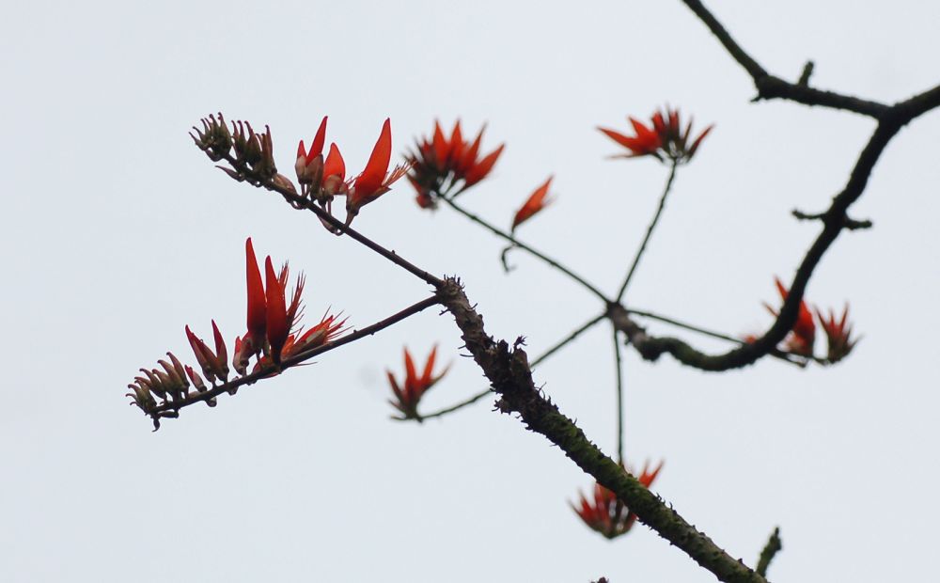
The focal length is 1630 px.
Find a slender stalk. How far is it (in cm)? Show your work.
Position in the image: (293, 359)
Opposite edges: (152, 416), (440, 300)
Apparent span = sqrt((440 - 152)^2 + (416 - 300)^2) = 310 px
True span: about 16.7 cm
Depth = focal length * true span / apparent span = 1630 * 16.7 / 310 = 87.8 cm
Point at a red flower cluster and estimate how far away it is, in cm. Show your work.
Position in the image: (254, 341)
Opposite edges: (132, 403), (301, 304)
Apparent span = sqrt((301 - 132)^2 + (403 - 304)^2) = 196 px
True span: about 10.6 cm
Depth = focal length * true span / apparent span = 1630 * 10.6 / 196 = 88.2 cm
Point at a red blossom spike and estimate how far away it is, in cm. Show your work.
Position in the image: (255, 301)
Opposite edges: (250, 237), (257, 353)
Apparent span = sqrt((257 - 250)^2 + (353 - 237)^2) = 116 px
True span: about 6.2 cm
Depth = focal length * true span / apparent span = 1630 * 6.2 / 116 = 87.1 cm
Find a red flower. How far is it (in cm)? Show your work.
Position in the image: (267, 311)
Opposite edges: (244, 373), (270, 257)
Apparent span = sqrt((270 - 244)^2 + (373 - 257)^2) = 119 px
True span: about 6.4 cm
Depth = focal length * true span / apparent span = 1630 * 6.4 / 119 = 87.7 cm
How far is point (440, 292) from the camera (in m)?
0.83
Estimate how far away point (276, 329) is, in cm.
86.8
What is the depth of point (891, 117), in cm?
112.3
